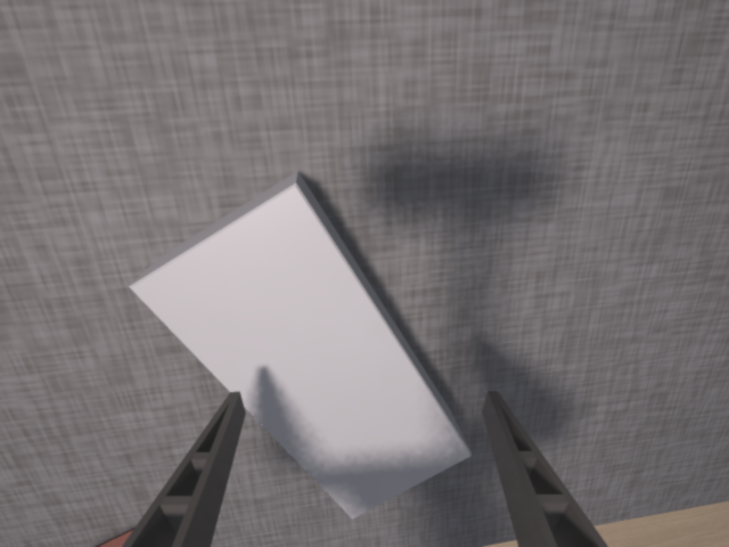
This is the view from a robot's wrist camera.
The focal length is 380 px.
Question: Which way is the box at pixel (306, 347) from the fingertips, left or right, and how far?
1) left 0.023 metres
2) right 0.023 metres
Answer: 1)

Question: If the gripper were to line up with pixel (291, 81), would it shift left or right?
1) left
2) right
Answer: 1)

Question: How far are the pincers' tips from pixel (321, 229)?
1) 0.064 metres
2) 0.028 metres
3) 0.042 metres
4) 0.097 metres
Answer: 1)

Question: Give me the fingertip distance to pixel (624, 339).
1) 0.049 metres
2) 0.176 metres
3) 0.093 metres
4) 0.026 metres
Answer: 2)

